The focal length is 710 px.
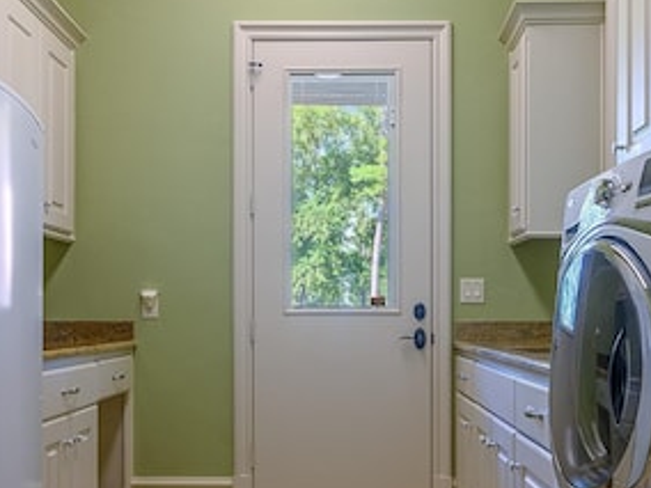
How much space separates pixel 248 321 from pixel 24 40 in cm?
150

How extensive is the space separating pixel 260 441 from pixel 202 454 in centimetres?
28

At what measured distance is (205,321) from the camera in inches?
135

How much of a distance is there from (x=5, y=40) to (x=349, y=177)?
1541 mm

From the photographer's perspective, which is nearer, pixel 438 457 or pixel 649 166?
pixel 649 166

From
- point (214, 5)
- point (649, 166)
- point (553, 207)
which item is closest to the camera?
point (649, 166)

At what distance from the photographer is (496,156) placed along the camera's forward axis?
3.46 meters

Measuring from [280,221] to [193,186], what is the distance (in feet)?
1.48

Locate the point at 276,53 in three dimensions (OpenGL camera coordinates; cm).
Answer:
(-23, 90, -356)

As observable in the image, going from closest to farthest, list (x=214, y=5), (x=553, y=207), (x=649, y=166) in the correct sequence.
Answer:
1. (x=649, y=166)
2. (x=553, y=207)
3. (x=214, y=5)

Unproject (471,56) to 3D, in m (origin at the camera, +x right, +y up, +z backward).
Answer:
(0.70, 0.88, -3.51)

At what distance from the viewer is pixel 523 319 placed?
336 centimetres

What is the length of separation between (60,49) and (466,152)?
1925 millimetres

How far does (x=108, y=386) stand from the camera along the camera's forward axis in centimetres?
299

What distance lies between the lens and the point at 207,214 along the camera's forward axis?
11.5 ft

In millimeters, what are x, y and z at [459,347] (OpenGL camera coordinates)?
(618, -478, -3215)

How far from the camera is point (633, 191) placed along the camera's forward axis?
128 centimetres

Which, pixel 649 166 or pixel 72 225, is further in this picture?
pixel 72 225

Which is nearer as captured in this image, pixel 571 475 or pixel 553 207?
pixel 571 475

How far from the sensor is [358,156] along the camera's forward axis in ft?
11.5

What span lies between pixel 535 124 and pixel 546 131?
0.19 feet

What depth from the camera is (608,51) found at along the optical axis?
2.99 metres

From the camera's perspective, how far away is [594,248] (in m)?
1.34
